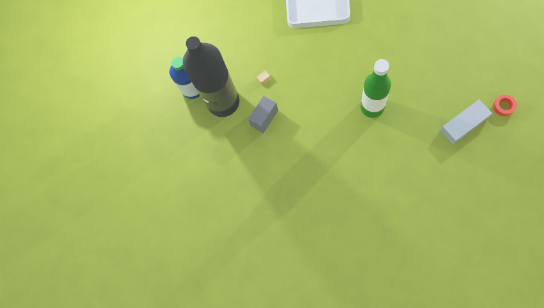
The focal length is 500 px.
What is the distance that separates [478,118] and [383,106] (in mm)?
227

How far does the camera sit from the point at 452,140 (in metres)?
1.21

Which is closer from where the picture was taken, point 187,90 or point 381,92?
point 381,92

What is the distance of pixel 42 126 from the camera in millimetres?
1357

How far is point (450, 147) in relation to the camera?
1220mm

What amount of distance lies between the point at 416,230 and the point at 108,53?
0.95m

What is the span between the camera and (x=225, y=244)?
1.21 m

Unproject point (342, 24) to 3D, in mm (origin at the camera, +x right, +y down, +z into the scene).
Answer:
(191, -350, 1348)

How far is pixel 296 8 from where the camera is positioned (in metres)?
1.37

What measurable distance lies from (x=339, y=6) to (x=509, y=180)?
0.62m

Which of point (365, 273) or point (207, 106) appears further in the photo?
point (207, 106)

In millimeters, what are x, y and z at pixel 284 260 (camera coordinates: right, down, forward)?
(30, 253, 1185)

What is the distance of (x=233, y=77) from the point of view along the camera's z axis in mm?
1337

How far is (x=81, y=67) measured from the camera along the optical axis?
1396 millimetres

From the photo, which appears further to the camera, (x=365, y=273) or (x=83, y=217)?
(x=83, y=217)

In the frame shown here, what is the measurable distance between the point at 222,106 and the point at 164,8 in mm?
393

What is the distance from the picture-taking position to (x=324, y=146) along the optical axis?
1255 millimetres

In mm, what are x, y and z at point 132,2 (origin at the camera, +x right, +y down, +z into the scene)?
(-402, -435, 1440)

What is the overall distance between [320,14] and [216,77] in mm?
417

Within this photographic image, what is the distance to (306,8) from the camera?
53.97 inches

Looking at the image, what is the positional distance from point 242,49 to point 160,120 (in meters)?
0.29
